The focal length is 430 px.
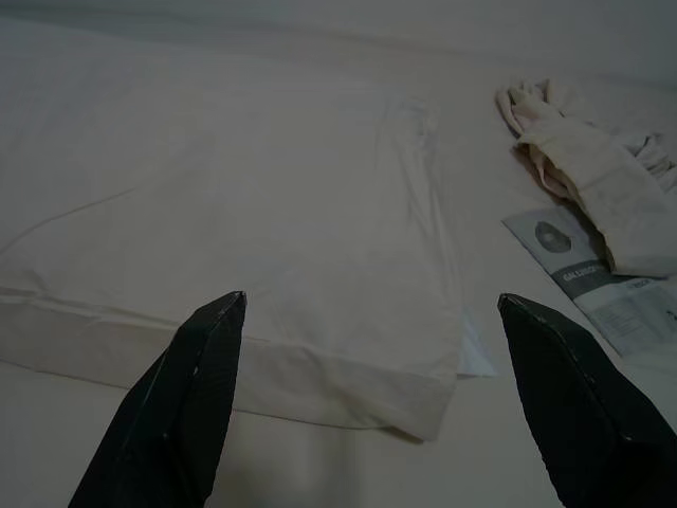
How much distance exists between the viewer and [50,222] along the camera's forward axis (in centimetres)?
31.5

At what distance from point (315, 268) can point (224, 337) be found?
225mm

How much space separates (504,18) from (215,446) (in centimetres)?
95.8

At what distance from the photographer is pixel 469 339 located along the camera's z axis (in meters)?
0.31

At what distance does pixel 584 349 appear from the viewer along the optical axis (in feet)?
0.26

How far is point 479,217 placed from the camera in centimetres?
55.0

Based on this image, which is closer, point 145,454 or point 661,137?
point 145,454

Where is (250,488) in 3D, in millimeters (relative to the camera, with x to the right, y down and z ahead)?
(-63, 169, 300)

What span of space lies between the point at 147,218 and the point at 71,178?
2.96 inches

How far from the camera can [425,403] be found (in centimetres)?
29.8

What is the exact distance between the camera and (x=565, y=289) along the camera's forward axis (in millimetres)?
486

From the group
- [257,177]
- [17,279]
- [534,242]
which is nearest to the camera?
[17,279]

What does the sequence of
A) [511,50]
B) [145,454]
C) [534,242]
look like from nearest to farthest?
[145,454]
[534,242]
[511,50]

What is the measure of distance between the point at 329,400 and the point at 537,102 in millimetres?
601

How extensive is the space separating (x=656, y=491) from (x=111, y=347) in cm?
32.0

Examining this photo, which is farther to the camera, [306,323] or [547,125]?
[547,125]

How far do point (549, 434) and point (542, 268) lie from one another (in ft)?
1.53

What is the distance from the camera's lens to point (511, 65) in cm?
88.1

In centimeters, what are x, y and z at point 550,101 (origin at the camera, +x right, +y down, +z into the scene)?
(34.7, -24.1, 70.2)

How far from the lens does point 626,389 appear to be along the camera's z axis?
71 mm

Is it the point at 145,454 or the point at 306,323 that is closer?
the point at 145,454

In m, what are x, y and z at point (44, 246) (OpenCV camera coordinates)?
(-0.212, -0.001, 0.305)

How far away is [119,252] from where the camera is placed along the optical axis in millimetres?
310
